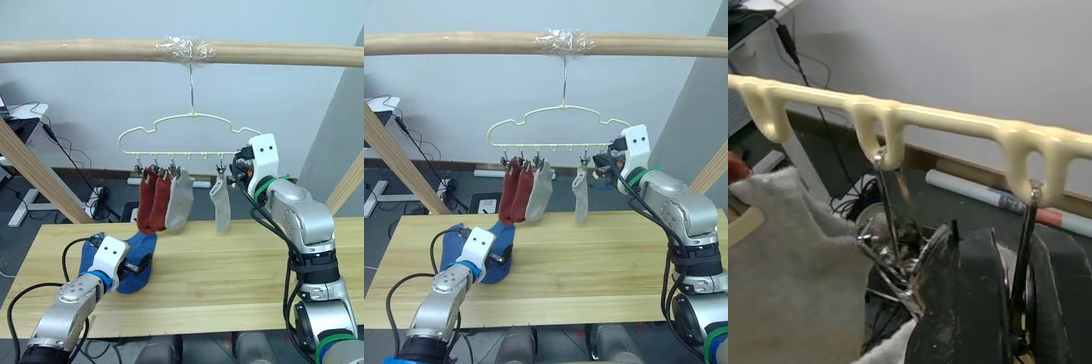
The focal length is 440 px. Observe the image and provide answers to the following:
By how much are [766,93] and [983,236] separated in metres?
0.097

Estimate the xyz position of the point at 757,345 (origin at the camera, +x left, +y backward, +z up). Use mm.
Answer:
(73, -221, -80)

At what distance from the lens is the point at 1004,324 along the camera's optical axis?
0.065 meters

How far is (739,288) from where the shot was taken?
0.199m

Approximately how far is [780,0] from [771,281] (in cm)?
101.7

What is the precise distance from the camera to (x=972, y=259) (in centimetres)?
7.9

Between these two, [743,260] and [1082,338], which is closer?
[1082,338]

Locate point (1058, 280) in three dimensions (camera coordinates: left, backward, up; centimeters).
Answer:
(-2.5, -7.1, -1.7)

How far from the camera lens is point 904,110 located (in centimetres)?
11.3

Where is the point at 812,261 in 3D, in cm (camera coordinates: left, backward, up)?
(4.4, -20.8, -3.7)

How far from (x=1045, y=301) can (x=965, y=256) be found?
16 millimetres

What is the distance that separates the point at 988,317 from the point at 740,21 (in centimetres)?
109.7

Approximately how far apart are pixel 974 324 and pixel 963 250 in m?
0.019

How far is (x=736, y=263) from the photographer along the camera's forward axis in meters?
0.194

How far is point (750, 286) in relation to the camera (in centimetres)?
20.0

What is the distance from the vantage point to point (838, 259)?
0.216 m

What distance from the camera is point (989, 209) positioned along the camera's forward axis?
1262mm

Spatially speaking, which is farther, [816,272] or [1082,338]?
[816,272]

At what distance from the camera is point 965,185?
1.302 m

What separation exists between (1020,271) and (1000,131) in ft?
0.101
